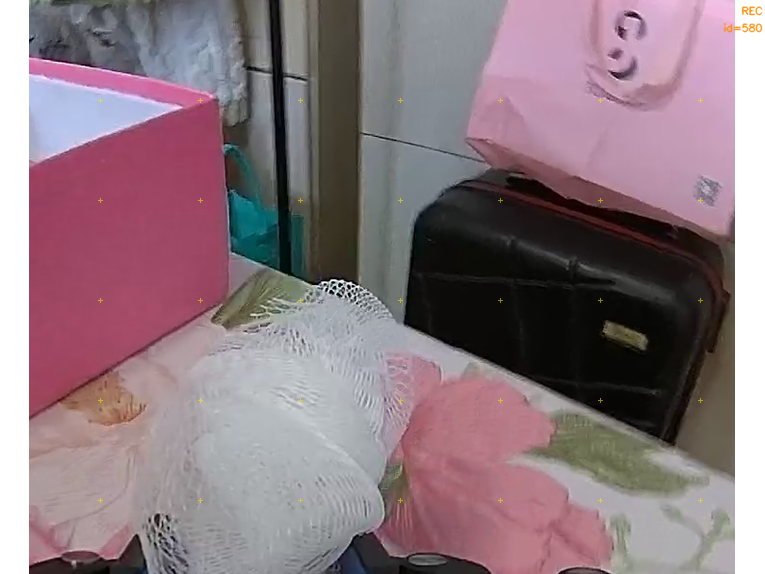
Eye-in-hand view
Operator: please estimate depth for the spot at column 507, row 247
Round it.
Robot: 77 centimeters
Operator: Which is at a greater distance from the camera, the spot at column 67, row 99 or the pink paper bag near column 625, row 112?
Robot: The pink paper bag near column 625, row 112
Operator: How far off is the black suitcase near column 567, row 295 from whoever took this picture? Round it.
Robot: 74 centimeters
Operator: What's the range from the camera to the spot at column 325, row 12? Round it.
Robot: 116 centimeters
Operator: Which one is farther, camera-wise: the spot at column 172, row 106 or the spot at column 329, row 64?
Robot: The spot at column 329, row 64
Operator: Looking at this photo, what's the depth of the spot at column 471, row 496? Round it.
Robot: 26 centimeters
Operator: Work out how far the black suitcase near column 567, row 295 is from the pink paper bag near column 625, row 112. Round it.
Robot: 21 centimeters
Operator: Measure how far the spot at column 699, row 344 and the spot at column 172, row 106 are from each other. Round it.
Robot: 61 centimeters
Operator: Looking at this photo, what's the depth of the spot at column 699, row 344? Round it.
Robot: 72 centimeters
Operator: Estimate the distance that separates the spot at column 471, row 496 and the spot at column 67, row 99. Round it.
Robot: 31 centimeters
